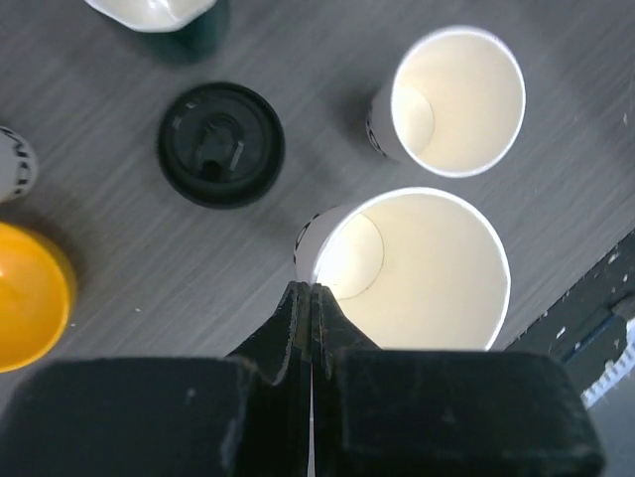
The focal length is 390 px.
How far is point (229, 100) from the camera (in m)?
0.259
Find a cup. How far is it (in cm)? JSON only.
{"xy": [448, 113], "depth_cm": 31.1}
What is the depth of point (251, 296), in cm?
35.2
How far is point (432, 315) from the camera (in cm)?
19.7
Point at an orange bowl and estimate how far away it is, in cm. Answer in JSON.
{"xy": [38, 285], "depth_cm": 30.3}
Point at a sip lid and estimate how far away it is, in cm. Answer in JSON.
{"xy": [221, 136], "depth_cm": 26.2}
